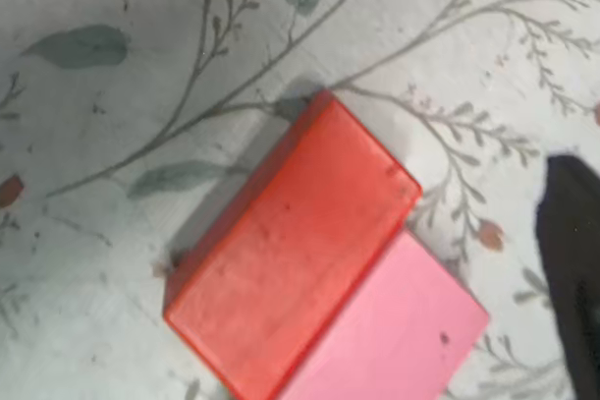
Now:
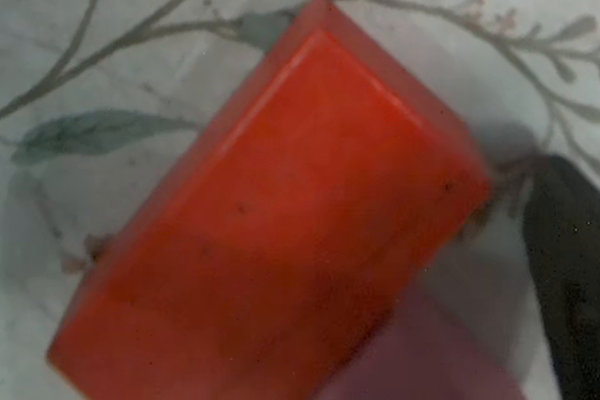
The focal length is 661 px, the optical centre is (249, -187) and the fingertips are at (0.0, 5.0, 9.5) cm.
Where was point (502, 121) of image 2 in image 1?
[423, 165]
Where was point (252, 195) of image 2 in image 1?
[293, 199]
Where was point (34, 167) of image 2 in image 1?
[140, 201]
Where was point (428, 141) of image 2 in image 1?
[389, 165]
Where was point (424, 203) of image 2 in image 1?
[389, 203]
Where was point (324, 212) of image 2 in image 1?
[334, 208]
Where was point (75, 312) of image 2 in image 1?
[178, 284]
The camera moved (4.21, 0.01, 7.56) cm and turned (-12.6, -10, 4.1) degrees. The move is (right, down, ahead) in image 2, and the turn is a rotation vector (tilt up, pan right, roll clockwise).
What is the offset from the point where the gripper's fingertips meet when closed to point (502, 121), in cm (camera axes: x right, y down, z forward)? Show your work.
Match in image 1: (423, 165)
Lens distortion: small, but non-square pixels can throw off triangulation
Estimated depth ≈ 9.7 cm
Right of the camera ≈ 3.7 cm
Down from the camera ≈ 4.2 cm
From the fingertips = (right, down, depth) - fingertips = (3.7, 4.2, 9.7) - (0.0, 5.0, 9.5) = (3.7, -0.8, 0.2) cm
Between the fingers? maybe
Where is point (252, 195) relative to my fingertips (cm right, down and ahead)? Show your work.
Match in image 1: (293, 199)
Lens distortion: small
Without the rotation = (293, 199) rotated by (12.6, 10, -4.1) degrees = (423, 24)
Disparity in x = 423 - 252 = 171 px
Pixels from centre = 423 - 249 = 174 px
Depth = (focal length * move right - pixels from centre * move ahead) / disparity = (661 * 4.21 - 174 * 7.56) / 171 = (2782.81 - 1315.44) / 171 = 1467.37 / 171 = 8.6 cm
Right of the camera ≈ 0.0 cm
Down from the camera ≈ 4.6 cm
From the fingertips = (right, down, depth) - fingertips = (0.0, 4.6, 8.6) - (0.0, 5.0, 9.5) = (0.0, -0.4, -0.9) cm
Between the fingers? yes
